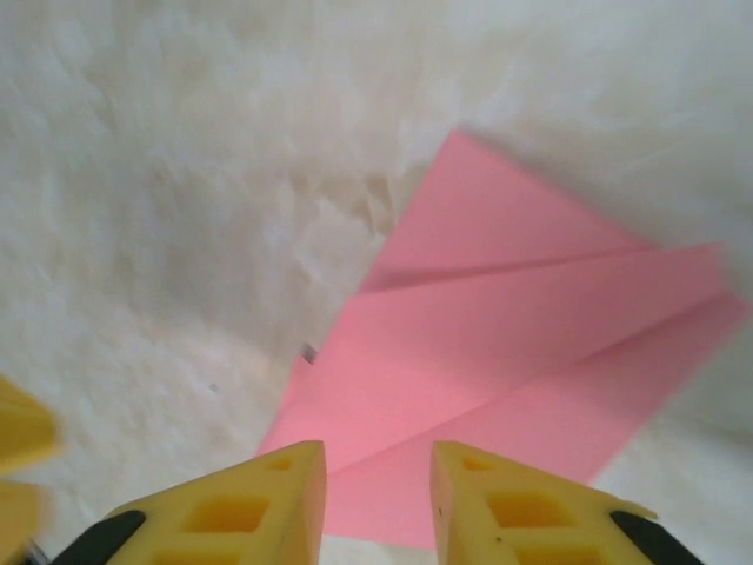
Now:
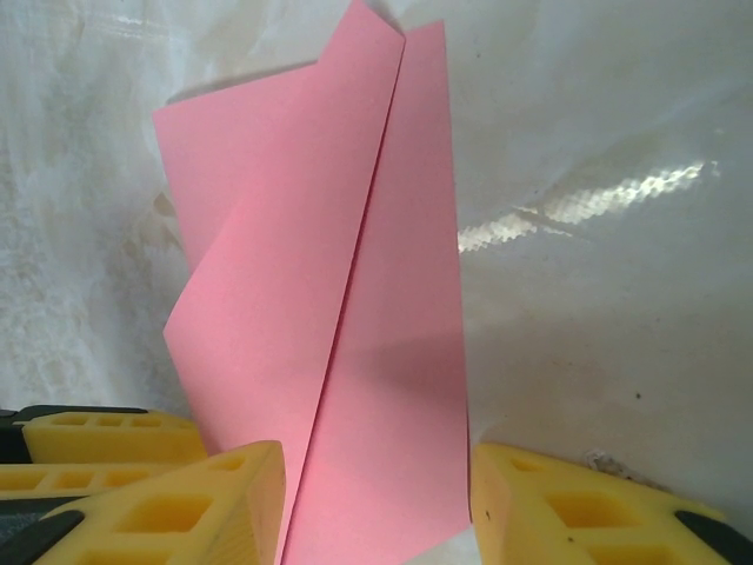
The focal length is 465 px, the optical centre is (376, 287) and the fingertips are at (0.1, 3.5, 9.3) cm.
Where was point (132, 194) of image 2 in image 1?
[341, 148]
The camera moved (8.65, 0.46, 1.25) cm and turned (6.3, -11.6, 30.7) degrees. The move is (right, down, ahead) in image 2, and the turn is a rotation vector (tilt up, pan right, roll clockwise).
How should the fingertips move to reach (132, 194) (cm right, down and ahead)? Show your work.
Same point in image 1: (341, 148)
Lens distortion: small
Without the rotation = (341, 148) rotated by (-6.3, 11.6, -30.7) degrees = (380, 213)
Parallax in x = 380 − 132 = 248 px
Pixels from centre = 380 − 376 = 4 px
Depth = (focal length × move right − pixels from centre × move ahead) ÷ parallax = (465 × 8.65 − 4 × 1.25) ÷ 248 = (4022.25 − 5) ÷ 248 = 4017.25 ÷ 248 = 16.2 cm
Right of the camera = (x − centre x) × depth ÷ focal length = (132 − 376) × 16.2 ÷ 465 = -8.5 cm
Down from the camera = (y − centre y) × depth ÷ focal length = (194 − 287) × 16.2 ÷ 465 = -3.2 cm
Offset = (right, down, depth) − fingertips = (-8.5, -3.2, 16.2) − (0.1, 3.5, 9.3) = (-8.6, -6.7, 6.9) cm
Between the fingers? no
